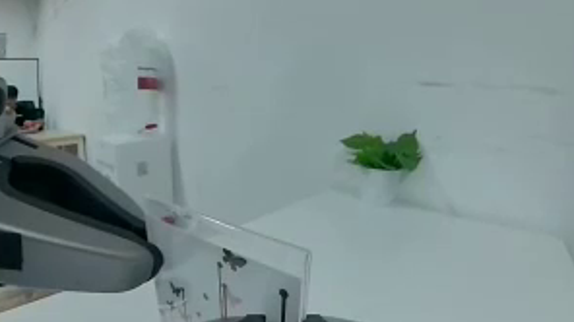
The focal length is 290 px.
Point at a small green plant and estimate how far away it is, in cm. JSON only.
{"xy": [371, 154], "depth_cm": 66.4}
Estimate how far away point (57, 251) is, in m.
0.106
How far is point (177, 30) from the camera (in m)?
1.176
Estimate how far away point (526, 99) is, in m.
0.527
